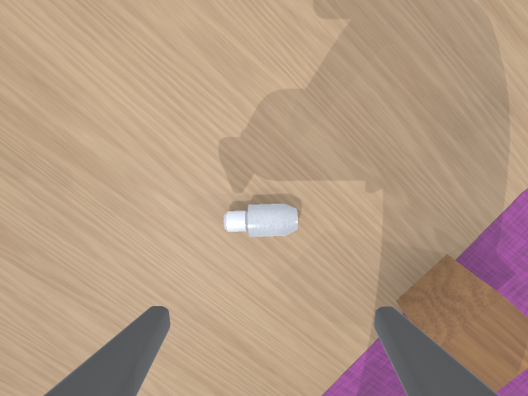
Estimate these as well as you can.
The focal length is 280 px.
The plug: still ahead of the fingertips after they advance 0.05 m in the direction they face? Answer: Yes
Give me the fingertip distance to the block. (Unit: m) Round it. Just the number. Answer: 0.11
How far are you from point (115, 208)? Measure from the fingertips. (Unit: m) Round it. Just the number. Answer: 0.13
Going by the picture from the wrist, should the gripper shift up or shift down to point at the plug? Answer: up
